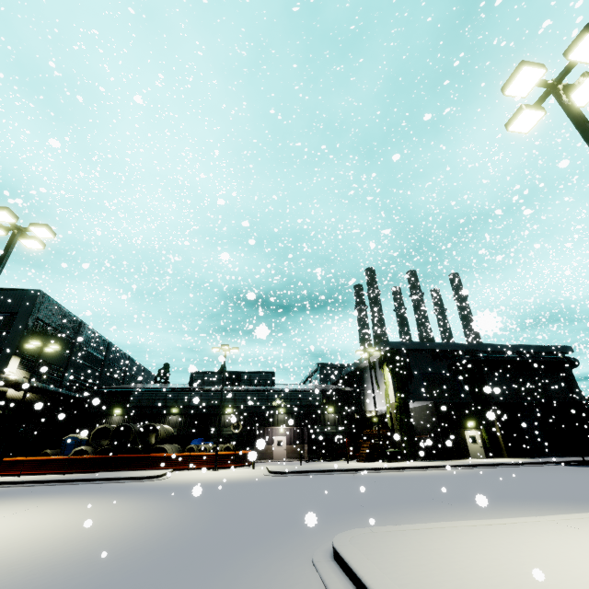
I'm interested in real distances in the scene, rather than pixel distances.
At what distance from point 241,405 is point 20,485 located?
58.7 feet

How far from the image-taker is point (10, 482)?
17781 mm

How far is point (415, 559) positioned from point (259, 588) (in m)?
2.57

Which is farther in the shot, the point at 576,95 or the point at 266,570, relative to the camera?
the point at 576,95

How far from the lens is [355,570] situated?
4457mm

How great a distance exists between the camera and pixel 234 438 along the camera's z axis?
32969mm

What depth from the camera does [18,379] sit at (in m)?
23.9

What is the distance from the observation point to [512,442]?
2806cm

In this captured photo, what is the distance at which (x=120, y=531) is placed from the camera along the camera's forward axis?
25.8ft

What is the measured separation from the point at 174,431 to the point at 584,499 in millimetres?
33129

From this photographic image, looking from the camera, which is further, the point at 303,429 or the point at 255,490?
the point at 303,429

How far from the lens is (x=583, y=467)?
67.2 feet

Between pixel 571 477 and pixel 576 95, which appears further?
pixel 571 477

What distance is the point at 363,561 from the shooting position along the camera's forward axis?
15.4 ft

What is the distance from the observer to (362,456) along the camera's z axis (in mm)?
27500

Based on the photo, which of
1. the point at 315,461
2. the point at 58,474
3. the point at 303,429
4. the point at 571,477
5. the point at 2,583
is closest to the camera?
the point at 2,583

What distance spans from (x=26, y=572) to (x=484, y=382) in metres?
34.5

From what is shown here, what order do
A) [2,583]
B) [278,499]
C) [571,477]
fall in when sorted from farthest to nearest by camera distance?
1. [571,477]
2. [278,499]
3. [2,583]

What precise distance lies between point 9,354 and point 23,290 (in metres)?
6.23

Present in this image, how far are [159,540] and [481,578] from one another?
6.80 metres

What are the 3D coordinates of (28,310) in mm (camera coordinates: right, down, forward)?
(-23863, 1448, 26469)

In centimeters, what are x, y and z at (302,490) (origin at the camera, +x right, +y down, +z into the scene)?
(37, 926, 1394)

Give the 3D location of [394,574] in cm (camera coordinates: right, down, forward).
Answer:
(146, 409, 429)
